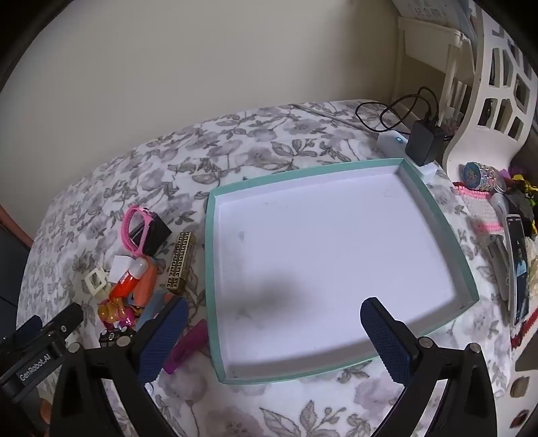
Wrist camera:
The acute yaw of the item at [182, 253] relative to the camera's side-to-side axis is 87 deg.
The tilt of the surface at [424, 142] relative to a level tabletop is 88 deg.
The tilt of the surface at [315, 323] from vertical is 90 deg.
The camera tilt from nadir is 36 deg.
